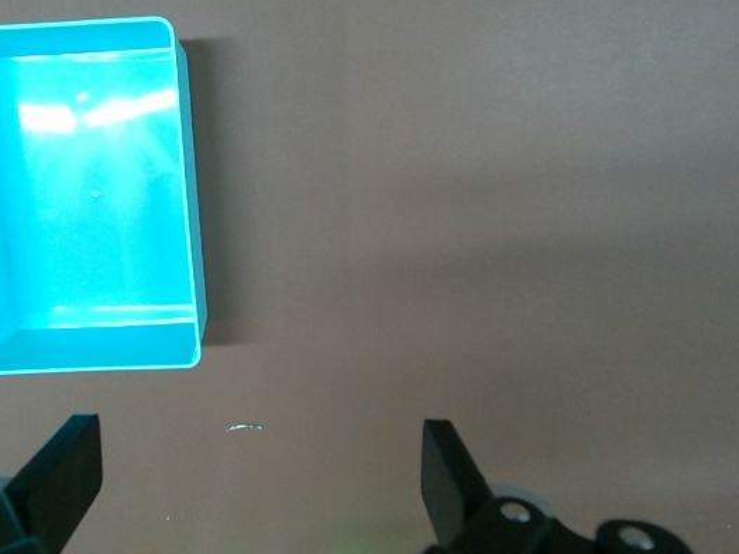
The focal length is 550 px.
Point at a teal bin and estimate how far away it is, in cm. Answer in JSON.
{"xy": [52, 126], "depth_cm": 57.9}
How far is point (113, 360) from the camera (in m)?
0.543
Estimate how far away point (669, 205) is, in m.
0.598
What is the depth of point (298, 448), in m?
0.659
